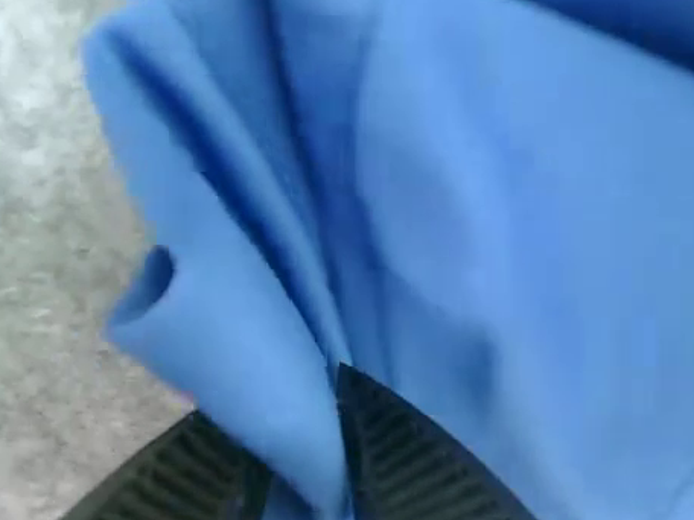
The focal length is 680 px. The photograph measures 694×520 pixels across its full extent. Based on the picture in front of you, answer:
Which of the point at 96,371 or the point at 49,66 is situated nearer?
the point at 49,66

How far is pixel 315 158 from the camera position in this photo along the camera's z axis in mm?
121

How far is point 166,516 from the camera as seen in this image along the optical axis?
3.54 inches

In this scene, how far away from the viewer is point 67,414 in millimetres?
156

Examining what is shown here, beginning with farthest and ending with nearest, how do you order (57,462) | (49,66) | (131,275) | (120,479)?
(57,462), (131,275), (49,66), (120,479)

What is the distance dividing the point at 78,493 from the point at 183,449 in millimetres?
83

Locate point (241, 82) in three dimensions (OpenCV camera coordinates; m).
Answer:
(-0.017, -0.029, 0.113)

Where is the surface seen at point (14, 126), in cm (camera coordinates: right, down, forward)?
(-5.8, -2.3, 12.1)

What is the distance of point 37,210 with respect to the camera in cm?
12.9

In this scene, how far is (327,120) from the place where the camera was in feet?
0.381

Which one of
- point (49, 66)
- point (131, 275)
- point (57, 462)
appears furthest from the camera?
point (57, 462)

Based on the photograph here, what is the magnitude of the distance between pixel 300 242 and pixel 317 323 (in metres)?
0.016

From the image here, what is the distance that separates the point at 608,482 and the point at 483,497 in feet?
0.213

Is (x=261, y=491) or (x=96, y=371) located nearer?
(x=261, y=491)

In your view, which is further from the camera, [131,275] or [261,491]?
[131,275]

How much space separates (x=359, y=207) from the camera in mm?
125

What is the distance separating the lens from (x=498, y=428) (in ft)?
0.468

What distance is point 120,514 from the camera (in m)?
0.088

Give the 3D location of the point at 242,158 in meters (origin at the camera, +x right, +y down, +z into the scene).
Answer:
(-0.018, -0.017, 0.116)

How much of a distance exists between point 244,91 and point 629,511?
119mm

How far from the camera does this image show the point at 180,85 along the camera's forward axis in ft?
0.364

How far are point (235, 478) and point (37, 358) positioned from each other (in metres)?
0.070

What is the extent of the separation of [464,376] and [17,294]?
92 mm
